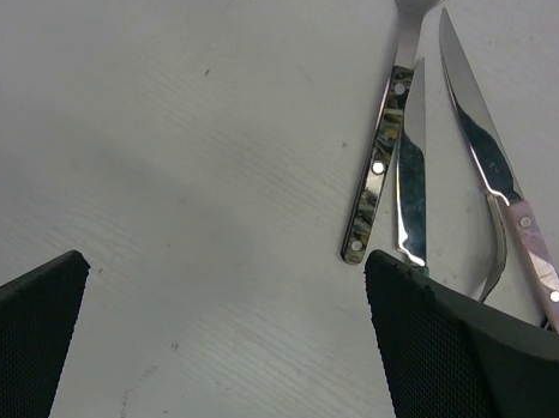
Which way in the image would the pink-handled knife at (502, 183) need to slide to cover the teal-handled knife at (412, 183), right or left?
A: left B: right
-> A
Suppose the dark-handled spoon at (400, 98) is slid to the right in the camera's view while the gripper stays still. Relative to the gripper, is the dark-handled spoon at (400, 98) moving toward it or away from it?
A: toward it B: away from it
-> B
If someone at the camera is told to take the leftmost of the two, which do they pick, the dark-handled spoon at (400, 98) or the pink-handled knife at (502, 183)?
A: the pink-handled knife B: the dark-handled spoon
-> B
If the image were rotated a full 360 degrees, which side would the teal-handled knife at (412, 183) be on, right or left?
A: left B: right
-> B
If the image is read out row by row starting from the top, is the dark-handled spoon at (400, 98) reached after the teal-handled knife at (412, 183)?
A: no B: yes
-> A
